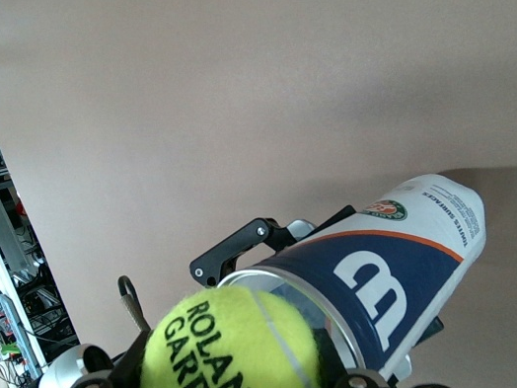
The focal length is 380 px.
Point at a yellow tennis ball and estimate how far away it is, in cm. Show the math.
Pixel: (230, 370)
Edge pixels: (143, 363), (319, 363)
Size in the image = 319 - 143 = 176 px
True size ≈ 5.5 cm
Depth = focal length × true size / size in the image = 380 × 5.5 / 176 = 11.9 cm
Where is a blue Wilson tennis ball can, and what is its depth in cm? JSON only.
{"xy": [372, 277], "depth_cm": 15.2}
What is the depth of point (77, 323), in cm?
115.6
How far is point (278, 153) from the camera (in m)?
0.386
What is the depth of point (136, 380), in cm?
12.7
